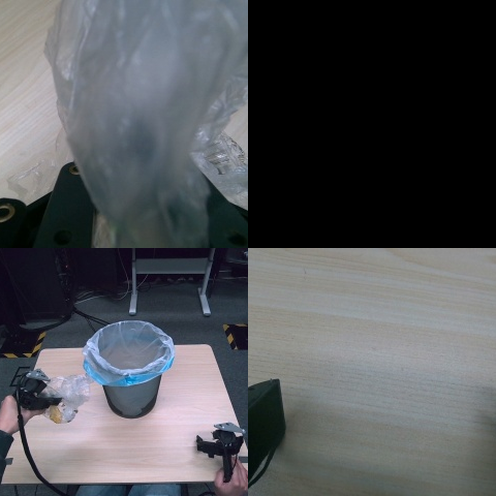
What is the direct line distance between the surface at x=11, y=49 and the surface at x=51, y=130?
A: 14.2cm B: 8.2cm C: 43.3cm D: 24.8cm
A
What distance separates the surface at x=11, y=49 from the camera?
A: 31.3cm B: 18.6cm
A
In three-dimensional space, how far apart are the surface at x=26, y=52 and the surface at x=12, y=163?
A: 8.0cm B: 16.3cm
B
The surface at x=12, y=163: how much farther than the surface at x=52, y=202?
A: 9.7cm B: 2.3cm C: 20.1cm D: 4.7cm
C
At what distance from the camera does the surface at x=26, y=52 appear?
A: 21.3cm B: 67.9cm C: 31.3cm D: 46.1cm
C
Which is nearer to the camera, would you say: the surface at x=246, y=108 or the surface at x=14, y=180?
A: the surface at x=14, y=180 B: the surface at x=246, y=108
A
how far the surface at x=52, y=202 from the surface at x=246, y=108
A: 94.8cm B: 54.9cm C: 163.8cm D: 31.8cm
D
